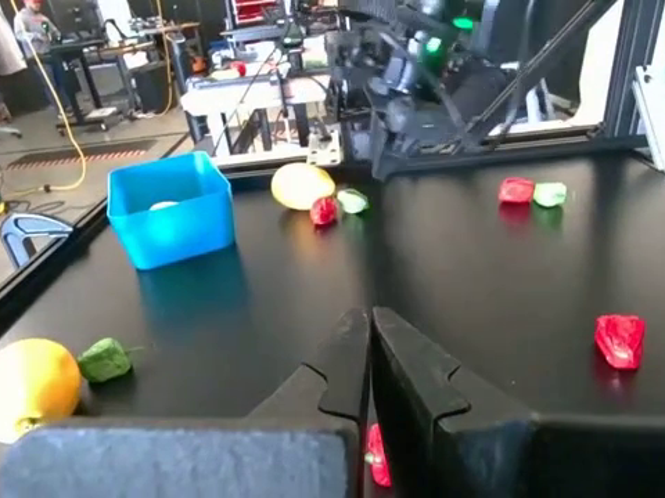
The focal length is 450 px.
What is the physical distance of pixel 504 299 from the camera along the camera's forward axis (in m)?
0.347

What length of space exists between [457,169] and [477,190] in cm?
7.6

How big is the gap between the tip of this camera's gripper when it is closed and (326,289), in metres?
0.279

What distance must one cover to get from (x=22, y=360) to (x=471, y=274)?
0.330 meters

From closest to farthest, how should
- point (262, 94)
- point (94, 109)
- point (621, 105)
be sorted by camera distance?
1. point (621, 105)
2. point (262, 94)
3. point (94, 109)

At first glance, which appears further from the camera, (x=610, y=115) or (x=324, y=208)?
(x=610, y=115)

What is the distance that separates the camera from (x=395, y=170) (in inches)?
24.13

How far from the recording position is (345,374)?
0.070 m

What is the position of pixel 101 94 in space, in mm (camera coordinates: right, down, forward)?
(-2257, -1512, 4372)

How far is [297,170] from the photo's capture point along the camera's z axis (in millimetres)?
528

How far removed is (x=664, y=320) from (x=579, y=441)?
0.344 meters

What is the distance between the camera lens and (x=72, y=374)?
11.24 inches

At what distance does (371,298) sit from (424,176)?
0.274m

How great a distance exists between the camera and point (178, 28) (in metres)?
3.882

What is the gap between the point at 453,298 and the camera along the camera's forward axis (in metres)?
0.356

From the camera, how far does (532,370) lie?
28.1 centimetres

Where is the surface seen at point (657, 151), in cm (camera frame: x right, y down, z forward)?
(38.4, -11.6, 52.8)

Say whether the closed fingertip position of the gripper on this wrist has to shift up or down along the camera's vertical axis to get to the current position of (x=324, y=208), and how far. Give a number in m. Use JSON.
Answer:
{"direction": "up", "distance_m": 0.065}

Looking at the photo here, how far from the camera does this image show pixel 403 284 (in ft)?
1.247

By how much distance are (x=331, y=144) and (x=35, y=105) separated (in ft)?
15.375

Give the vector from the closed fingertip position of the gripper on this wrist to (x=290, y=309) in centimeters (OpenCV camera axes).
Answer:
(-4.4, 2.9, 25.9)

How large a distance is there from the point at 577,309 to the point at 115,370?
0.335 meters

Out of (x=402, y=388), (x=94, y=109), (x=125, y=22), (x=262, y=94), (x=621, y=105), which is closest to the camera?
(x=402, y=388)

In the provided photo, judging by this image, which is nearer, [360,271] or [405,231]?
[360,271]

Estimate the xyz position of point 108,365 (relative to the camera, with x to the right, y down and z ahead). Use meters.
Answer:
(-0.157, 0.082, 0.313)

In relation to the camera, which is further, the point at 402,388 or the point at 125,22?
the point at 125,22

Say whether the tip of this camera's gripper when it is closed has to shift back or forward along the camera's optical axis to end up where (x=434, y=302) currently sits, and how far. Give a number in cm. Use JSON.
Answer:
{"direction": "forward", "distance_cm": 24.4}
